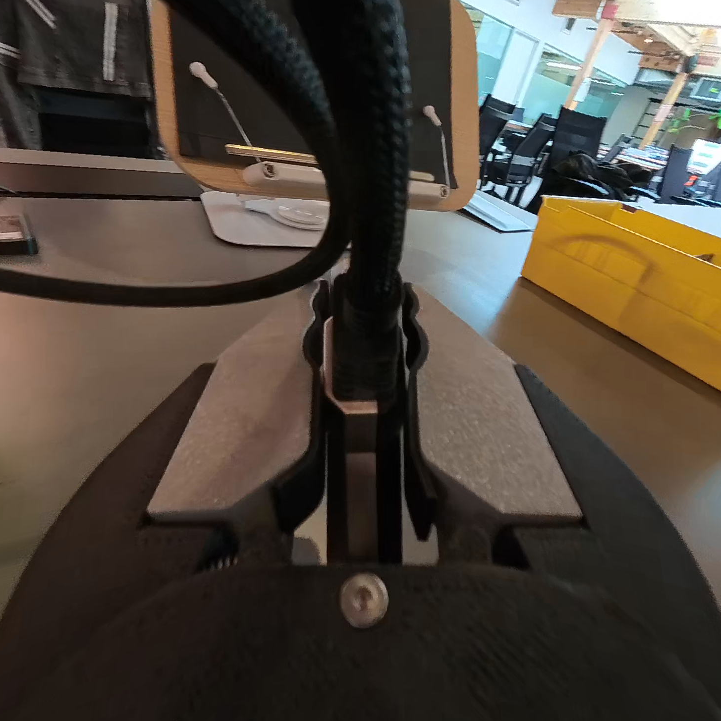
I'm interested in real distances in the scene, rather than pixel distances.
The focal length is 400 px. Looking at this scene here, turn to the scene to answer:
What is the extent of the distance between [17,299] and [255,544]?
0.995 ft

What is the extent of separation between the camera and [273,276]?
0.12 meters

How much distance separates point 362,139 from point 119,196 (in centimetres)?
50.5

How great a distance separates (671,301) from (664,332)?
33mm

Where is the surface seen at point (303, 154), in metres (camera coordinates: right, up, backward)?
(-0.050, 0.184, -0.339)

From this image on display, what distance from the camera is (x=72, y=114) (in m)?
1.50

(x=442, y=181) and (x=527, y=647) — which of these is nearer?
(x=527, y=647)

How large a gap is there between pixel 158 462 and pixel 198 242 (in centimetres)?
36.7

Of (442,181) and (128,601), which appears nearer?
(128,601)

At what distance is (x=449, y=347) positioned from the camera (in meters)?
0.10

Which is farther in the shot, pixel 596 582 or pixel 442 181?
pixel 442 181

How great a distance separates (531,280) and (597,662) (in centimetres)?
50.7

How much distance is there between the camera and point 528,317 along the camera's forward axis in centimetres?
41.9

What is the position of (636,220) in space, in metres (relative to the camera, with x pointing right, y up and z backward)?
(0.401, 0.205, -0.553)

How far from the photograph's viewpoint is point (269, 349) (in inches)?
3.90

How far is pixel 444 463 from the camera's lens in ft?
0.24

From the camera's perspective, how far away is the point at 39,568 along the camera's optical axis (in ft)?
0.20

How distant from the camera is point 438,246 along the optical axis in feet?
1.78

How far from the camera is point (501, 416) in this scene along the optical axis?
0.08m

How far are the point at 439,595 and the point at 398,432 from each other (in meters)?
0.04

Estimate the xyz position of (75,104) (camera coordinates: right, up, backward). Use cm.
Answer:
(-110.5, 100.0, -148.0)
